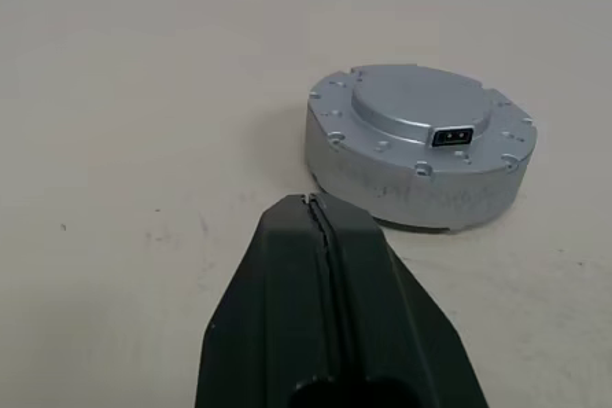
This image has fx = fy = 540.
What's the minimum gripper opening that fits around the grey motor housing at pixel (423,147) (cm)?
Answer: Something like 8.0 cm.
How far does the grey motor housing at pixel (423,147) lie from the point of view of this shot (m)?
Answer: It's roughly 0.192 m from the lens.
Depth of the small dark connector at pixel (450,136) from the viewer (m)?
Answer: I'd estimate 0.191 m.
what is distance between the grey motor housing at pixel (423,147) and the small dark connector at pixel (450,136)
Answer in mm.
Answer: It's about 10 mm.
